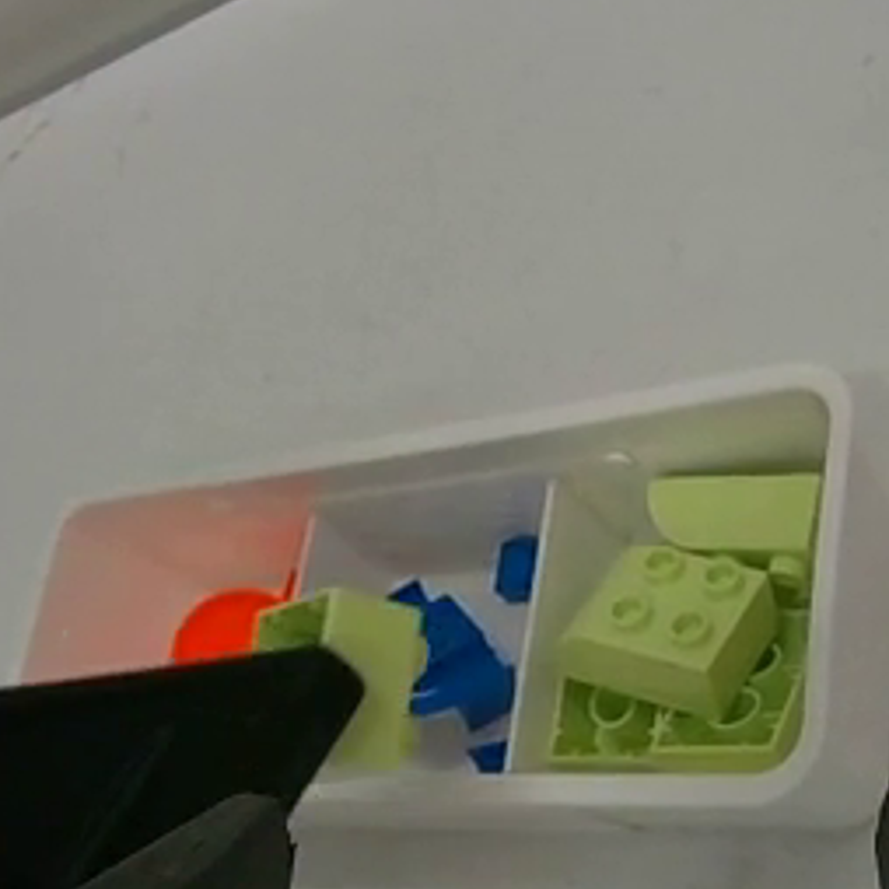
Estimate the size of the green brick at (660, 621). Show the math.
Actual size ≈ 4.0 cm
Edge pixels: (594, 602), (762, 652)
Size in the image = √((762 − 594)² + (652 − 602)²) = 175 px
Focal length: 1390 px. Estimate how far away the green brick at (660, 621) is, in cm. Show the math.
Depth = focal length × actual size ÷ size in the image = 1390 × 4.0 ÷ 175 = 31.8 cm
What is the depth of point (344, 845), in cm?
40.9
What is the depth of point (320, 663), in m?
0.24
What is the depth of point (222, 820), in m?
0.13
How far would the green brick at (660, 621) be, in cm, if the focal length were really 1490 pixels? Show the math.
Depth = focal length × actual size ÷ size in the image = 1490 × 4.0 ÷ 175 = 34.1 cm
